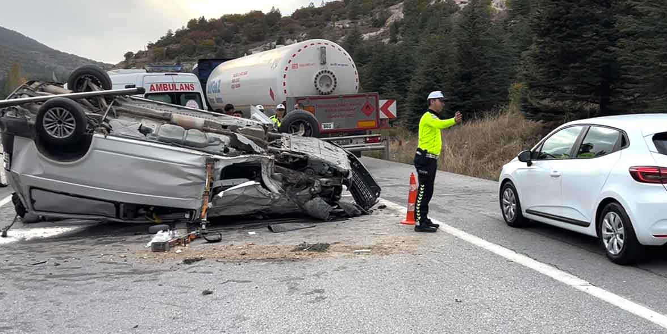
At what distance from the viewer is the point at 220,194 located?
8876mm

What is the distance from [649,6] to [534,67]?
5.69 meters

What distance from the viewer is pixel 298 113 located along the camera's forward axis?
12889 millimetres

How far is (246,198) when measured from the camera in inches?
353

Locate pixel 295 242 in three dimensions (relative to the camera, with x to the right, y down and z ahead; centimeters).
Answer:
(-46, 89, 809)

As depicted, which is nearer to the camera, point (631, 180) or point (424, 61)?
point (631, 180)

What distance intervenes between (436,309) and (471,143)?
59.3 ft

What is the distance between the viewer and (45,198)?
851 centimetres

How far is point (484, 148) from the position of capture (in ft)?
73.4

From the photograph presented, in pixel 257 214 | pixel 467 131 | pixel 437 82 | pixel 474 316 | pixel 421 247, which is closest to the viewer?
pixel 474 316

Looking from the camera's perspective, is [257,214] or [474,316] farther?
[257,214]

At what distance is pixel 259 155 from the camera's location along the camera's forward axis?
30.0ft

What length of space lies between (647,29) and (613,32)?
4.08m

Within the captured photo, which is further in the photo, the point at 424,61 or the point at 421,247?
the point at 424,61

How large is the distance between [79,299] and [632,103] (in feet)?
56.9

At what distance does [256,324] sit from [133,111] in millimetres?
5226

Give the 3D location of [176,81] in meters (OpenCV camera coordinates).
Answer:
(-3.73, -2.03, 16.06)

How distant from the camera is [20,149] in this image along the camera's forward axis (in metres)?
8.45

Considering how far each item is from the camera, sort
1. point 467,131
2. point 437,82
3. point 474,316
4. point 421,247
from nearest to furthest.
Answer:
point 474,316 < point 421,247 < point 467,131 < point 437,82

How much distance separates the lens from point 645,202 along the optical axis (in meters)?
6.20

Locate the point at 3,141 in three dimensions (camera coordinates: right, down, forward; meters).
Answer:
(-4.26, -0.32, 8.67)

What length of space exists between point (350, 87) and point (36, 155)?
36.3 ft

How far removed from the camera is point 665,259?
6.73 meters
